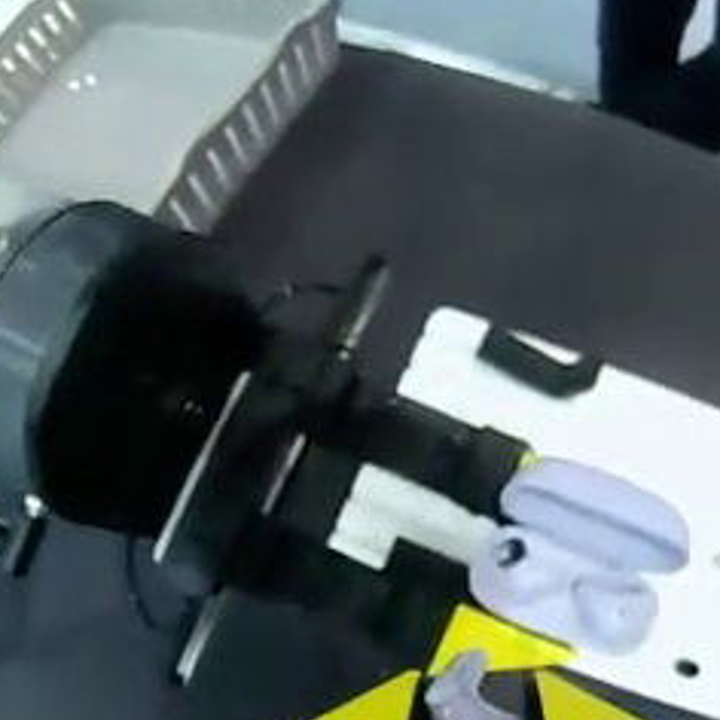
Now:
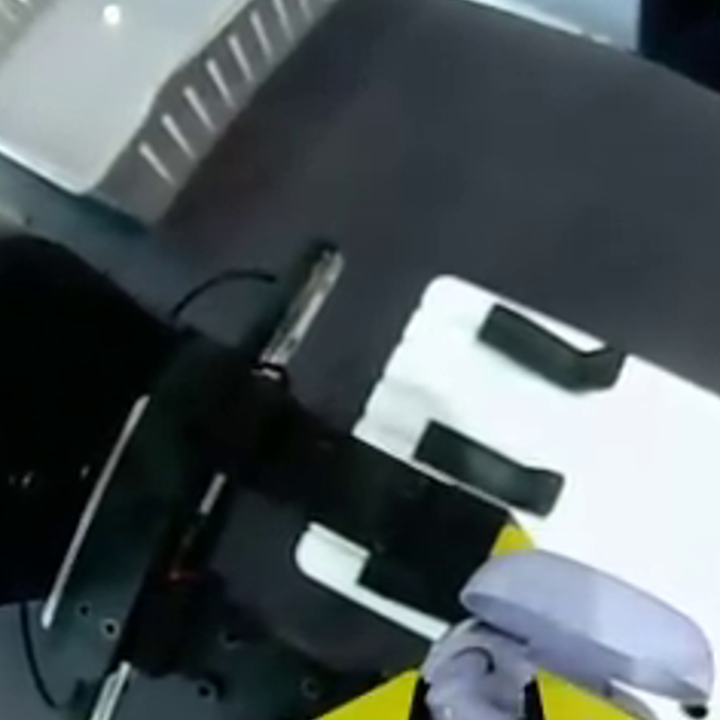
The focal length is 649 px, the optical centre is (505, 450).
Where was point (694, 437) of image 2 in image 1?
[666, 431]
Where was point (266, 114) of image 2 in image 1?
[275, 174]
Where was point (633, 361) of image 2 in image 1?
[608, 370]
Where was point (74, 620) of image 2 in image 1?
[188, 541]
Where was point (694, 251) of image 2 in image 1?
[655, 275]
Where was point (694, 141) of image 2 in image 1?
[650, 181]
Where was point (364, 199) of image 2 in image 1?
[369, 246]
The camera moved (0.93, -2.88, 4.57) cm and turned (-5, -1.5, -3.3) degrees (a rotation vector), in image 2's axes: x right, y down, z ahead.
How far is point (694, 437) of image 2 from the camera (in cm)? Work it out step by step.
Match in image 1: (666, 431)
Lens distortion: small
Without the rotation = (666, 431) rotated by (5, 1.5, 3.3) degrees = (688, 384)
Disparity in y = 384 - 437 = -53 px
Pixels from centre = 384 - 450 = -66 px
Depth = (focal length · move down - pixels from centre · move ahead) / disparity = (649 · (-2.88) - (-66) · 4.57) / (-53) = (-1869.12 - (-301.62)) / (-53) = -1567.5 / (-53) = 29.6 cm
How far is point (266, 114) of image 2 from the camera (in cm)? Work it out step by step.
Match in image 1: (275, 174)
Lens distortion: too large to triangulate
Estimated depth ≈ 32.8 cm
